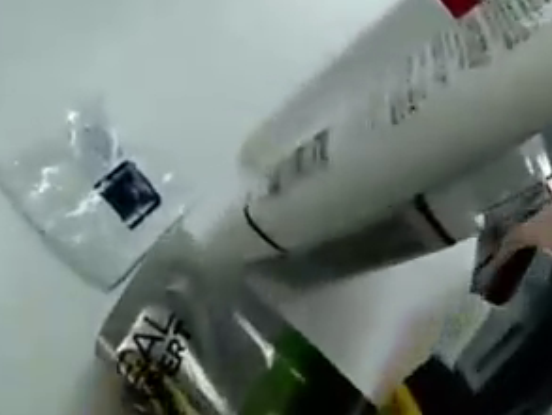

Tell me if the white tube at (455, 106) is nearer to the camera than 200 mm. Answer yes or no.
Yes
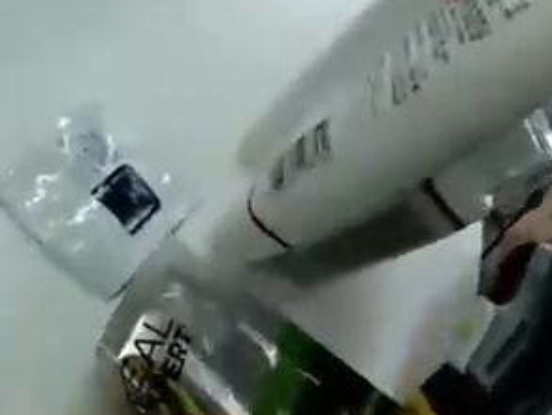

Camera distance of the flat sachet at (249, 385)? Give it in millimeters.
141 mm
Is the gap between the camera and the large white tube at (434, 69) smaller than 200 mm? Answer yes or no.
Yes
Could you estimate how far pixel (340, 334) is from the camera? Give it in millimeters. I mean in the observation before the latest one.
193 mm
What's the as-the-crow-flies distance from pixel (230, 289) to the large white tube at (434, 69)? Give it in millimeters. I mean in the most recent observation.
110 mm
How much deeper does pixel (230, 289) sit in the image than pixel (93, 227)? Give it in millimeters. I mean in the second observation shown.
26 mm
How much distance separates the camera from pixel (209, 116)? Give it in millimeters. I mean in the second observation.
188 mm
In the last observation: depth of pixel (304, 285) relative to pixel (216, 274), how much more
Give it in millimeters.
27 mm
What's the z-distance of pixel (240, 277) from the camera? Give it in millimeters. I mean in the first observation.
162 mm
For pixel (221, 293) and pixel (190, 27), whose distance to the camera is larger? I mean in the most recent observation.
Pixel (190, 27)
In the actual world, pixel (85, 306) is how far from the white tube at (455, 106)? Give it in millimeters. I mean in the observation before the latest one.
126 mm
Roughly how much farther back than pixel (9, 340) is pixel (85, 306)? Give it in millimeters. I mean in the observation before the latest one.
20 mm
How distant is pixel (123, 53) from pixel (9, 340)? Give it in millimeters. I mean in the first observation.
138 mm
